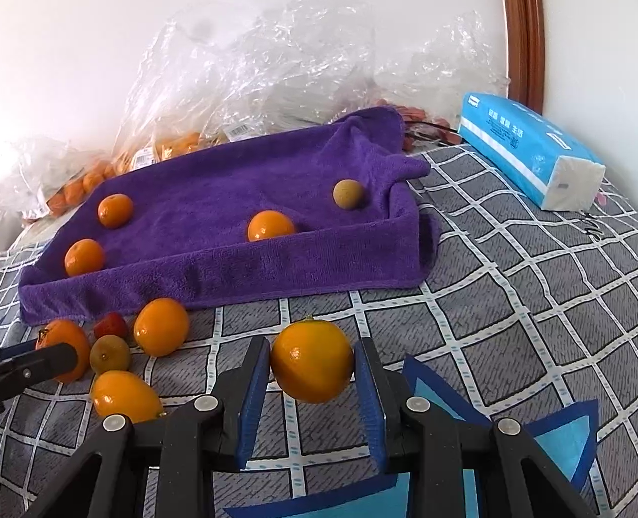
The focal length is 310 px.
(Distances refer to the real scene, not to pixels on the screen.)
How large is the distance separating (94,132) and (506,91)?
77.4 cm

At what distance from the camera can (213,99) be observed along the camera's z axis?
375mm

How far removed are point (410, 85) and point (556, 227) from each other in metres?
0.292

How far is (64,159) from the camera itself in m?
0.341

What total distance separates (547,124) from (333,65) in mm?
235

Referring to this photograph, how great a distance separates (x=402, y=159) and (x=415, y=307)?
0.370 feet

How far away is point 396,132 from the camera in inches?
12.72

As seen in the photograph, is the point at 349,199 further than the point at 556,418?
Yes

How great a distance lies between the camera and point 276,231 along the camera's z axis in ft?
0.642

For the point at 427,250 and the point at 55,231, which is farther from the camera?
the point at 55,231

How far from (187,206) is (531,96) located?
1.943 feet

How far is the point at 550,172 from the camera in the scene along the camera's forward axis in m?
0.188

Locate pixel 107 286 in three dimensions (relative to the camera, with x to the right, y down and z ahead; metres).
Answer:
(-0.143, 0.018, 0.173)

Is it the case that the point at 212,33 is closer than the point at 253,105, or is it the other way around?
the point at 253,105

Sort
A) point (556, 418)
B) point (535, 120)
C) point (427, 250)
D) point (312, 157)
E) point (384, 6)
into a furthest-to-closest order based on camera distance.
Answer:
point (384, 6)
point (312, 157)
point (535, 120)
point (427, 250)
point (556, 418)

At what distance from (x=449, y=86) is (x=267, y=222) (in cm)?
36.0

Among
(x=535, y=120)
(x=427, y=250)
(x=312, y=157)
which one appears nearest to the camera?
(x=427, y=250)

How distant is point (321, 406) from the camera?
5.10 inches

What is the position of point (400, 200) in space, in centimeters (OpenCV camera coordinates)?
(5.2, -3.8, 19.1)

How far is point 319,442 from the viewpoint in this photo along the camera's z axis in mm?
116

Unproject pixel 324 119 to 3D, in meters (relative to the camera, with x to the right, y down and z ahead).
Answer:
(0.007, -0.173, 0.354)

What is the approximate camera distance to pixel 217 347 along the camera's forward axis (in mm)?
165

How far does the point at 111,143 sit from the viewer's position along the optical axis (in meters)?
0.449
